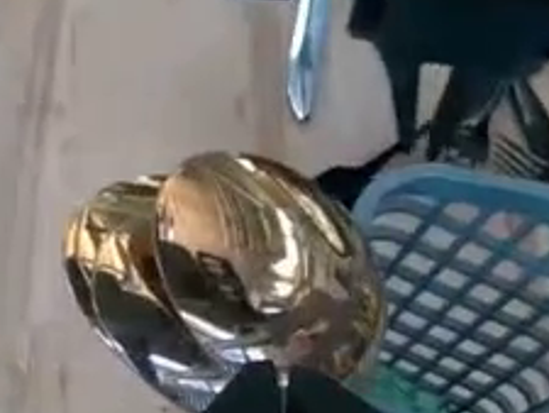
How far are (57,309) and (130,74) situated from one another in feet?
0.41

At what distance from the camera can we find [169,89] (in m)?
0.37

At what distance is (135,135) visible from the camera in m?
0.35

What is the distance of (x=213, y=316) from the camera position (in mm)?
137

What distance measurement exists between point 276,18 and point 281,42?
0.02m

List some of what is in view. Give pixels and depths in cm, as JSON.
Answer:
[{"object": "gold spoon", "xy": [228, 287], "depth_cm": 13.9}]

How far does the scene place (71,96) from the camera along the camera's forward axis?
14.04 inches

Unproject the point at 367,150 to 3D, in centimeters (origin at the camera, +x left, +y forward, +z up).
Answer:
(-4.3, 38.1, 2.6)

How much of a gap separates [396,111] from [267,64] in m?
0.07

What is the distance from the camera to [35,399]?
0.28 meters

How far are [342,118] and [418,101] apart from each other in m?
0.05

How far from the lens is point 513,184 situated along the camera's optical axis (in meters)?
0.23

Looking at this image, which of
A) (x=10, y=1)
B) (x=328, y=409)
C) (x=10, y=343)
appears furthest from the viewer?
(x=10, y=1)

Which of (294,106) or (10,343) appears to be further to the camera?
(294,106)

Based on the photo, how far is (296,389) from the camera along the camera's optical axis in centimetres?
9.4

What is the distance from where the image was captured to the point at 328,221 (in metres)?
0.15

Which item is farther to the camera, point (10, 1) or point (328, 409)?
point (10, 1)

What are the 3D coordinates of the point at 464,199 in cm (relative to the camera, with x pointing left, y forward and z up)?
(-5.3, 22.7, 0.2)
